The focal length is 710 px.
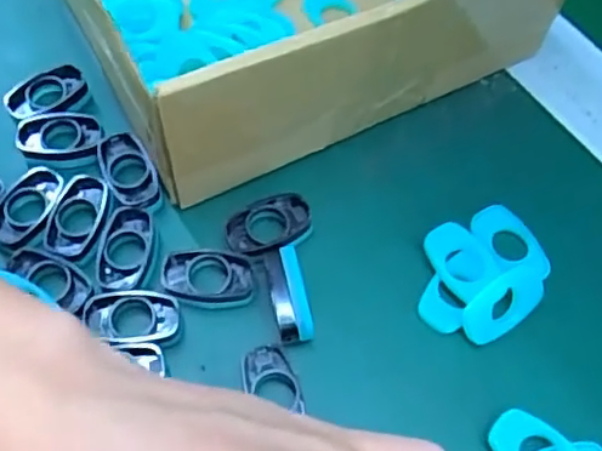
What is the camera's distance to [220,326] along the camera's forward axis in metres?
0.247

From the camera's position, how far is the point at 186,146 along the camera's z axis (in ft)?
0.761

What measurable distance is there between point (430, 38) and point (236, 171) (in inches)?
3.27

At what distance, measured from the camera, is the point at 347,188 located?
274mm

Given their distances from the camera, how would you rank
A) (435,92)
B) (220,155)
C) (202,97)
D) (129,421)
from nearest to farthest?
(129,421)
(202,97)
(220,155)
(435,92)

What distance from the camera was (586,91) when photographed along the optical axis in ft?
0.989

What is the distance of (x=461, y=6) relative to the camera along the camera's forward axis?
242mm

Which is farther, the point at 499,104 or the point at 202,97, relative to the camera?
the point at 499,104

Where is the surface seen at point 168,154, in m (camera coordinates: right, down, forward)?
(-0.044, -0.023, 0.232)

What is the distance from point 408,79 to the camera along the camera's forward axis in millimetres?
265

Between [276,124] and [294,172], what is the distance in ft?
0.115

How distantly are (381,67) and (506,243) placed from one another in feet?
0.262

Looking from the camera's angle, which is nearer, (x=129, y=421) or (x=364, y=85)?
(x=129, y=421)

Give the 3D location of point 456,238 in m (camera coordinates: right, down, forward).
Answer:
(0.056, 0.005, 0.258)

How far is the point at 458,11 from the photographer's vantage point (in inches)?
9.57

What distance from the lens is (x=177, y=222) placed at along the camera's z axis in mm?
265

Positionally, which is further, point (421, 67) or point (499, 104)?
point (499, 104)

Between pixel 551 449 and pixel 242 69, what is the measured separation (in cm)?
15.3

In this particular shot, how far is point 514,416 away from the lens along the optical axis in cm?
22.9

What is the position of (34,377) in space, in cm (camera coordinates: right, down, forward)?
(-6.3, 3.6, 16.6)

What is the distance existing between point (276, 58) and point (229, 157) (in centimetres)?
4.9

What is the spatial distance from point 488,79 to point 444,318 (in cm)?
11.0

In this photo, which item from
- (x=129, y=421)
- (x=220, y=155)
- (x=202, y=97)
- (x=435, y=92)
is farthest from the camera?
(x=435, y=92)
